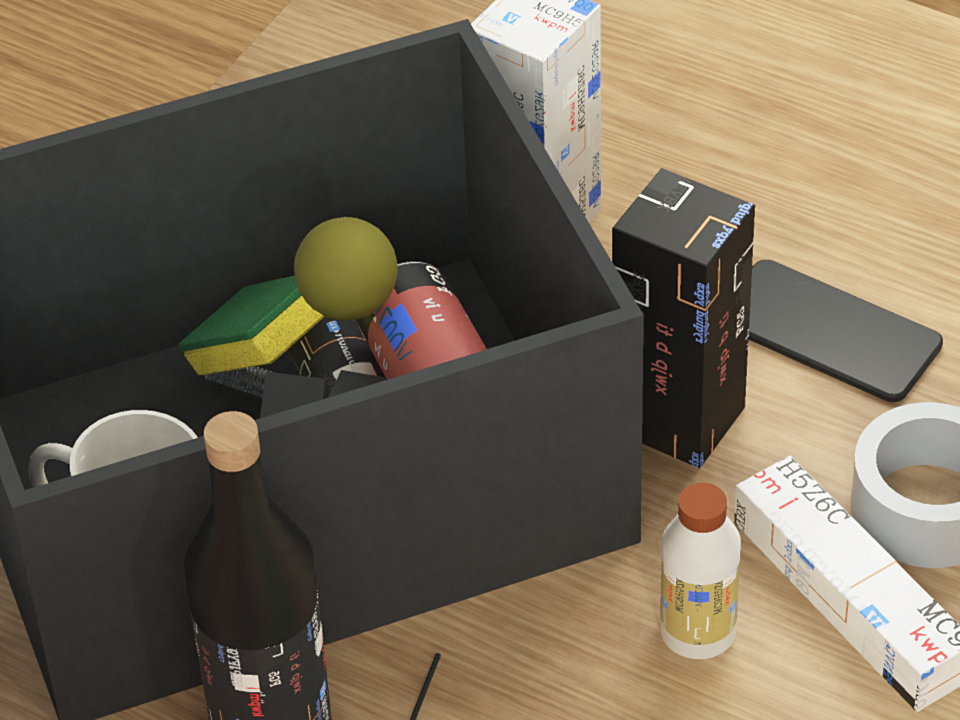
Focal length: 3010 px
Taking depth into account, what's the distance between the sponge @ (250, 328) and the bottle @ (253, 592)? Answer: about 0.28 m
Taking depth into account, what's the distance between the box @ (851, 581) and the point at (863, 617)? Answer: about 0.03 m
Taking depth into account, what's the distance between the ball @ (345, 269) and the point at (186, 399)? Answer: about 0.24 m
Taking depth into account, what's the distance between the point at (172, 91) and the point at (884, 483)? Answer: about 1.74 m
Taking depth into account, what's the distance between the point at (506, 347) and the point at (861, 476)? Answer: about 0.29 m
